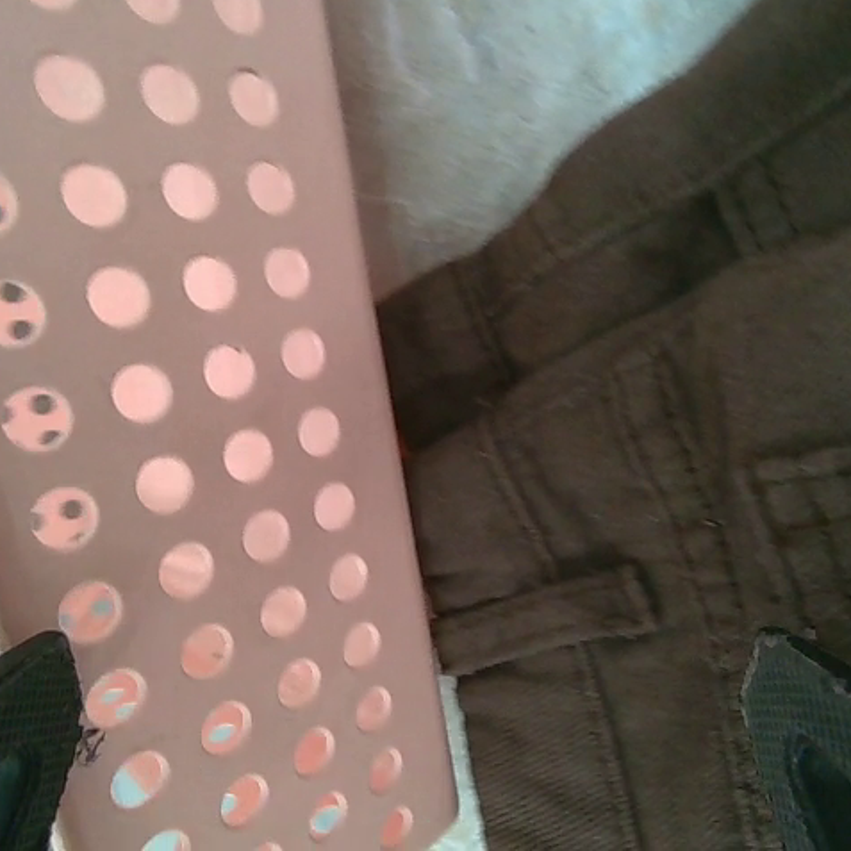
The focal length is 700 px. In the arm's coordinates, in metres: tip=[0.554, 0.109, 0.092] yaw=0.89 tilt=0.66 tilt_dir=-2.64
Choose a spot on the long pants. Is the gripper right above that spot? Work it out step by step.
Long pants: at (669, 441)
Spot straight below the gripper: (590, 525)
Error right in the image ≈ 0.015 m
Error up in the image ≈ 0.020 m
Image right, in the arm's axes = (cos(yaw), sin(yaw)) = (cos(0.89), sin(0.89)) = (0.629, 0.777)
Image up, in the arm's axes = (-sin(yaw), cos(yaw)) = (-0.777, 0.629)
Move = error right * image right + error up * image up = 0.015 * (0.629, 0.777) + 0.020 * (-0.777, 0.629) = (-0.006, 0.024) m
Goal = tip + move = (0.554, 0.109) + (-0.006, 0.024) = (0.548, 0.133) m
Length of the move = sqrt((-0.006)^2 + 0.024^2) = 0.025 m
Lined up (within 0.02 m)? 0.025 >= 0.02, so no
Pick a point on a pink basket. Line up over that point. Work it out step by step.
Pink basket: at (170, 388)
Spot straight below the gripper: (590, 525)
Error right in the image ≈ -0.044 m
Error up in the image ≈ 0.035 m
Image right, in the arm's axes = (cos(yaw), sin(yaw)) = (cos(0.89), sin(0.89)) = (0.629, 0.777)
Image up, in the arm's axes = (-sin(yaw), cos(yaw)) = (-0.777, 0.629)
Move = error right * image right + error up * image up = -0.044 * (0.629, 0.777) + 0.035 * (-0.777, 0.629) = (-0.055, -0.012) m
Goal = tip + move = (0.554, 0.109) + (-0.055, -0.012) = (0.499, 0.097) m
Length of the move = sqrt((-0.055)^2 + (-0.012)^2) = 0.056 m
Lined up before moving (within 0.02 m)? 0.056 >= 0.02, so no
